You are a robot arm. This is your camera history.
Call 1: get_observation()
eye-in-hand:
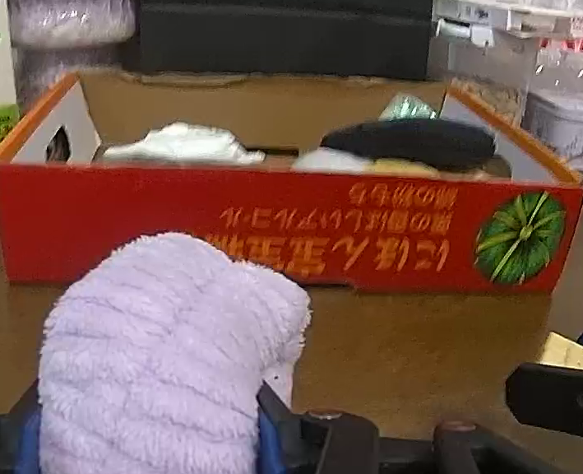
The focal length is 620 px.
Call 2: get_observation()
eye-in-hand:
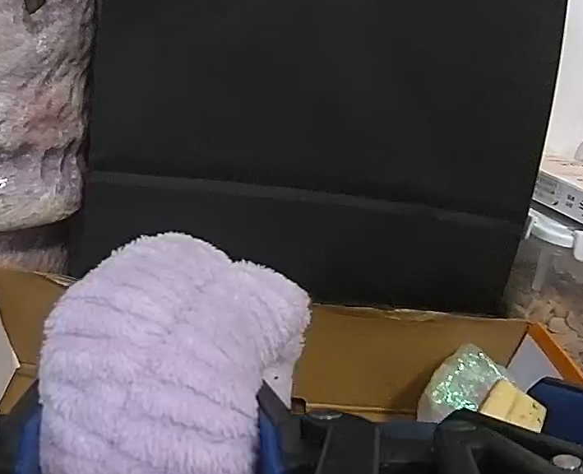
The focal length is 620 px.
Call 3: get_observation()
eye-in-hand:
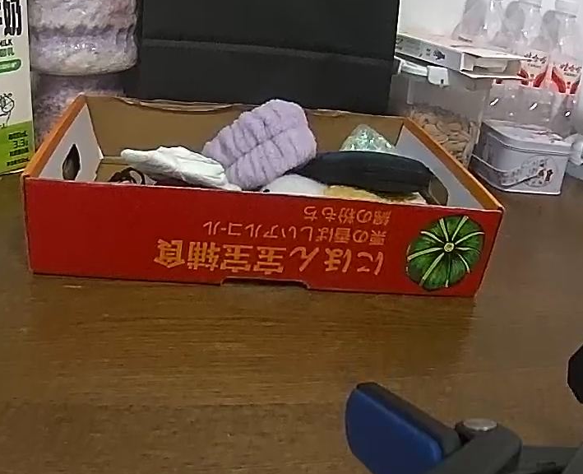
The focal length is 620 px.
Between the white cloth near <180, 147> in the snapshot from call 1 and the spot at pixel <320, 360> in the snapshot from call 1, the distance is 14.6 centimetres.
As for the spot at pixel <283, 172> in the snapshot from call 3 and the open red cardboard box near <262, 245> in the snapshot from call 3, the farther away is the spot at pixel <283, 172> in the snapshot from call 3.
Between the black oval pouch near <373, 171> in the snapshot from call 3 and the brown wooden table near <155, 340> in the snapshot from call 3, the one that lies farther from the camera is the black oval pouch.
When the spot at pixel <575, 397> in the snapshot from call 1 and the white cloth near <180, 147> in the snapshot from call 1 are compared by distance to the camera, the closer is the spot at pixel <575, 397> in the snapshot from call 1.
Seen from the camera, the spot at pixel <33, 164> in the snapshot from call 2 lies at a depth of 29.3 centimetres.
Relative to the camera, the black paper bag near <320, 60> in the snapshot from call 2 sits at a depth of 30.7 centimetres.
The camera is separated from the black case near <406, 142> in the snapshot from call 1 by 35.1 centimetres.
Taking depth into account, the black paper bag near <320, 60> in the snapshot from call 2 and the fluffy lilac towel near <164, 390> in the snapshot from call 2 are 22.9 centimetres apart.
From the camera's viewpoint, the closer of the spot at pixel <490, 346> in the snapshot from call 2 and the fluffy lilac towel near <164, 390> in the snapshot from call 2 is the fluffy lilac towel near <164, 390> in the snapshot from call 2.
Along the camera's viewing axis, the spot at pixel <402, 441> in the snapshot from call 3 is 11.5 centimetres out.
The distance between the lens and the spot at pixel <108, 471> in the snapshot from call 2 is 10.8 centimetres.
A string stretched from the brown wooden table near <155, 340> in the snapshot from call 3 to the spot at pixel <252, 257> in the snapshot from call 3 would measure 9.0 centimetres.
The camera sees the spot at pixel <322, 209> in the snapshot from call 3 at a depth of 39.3 centimetres.
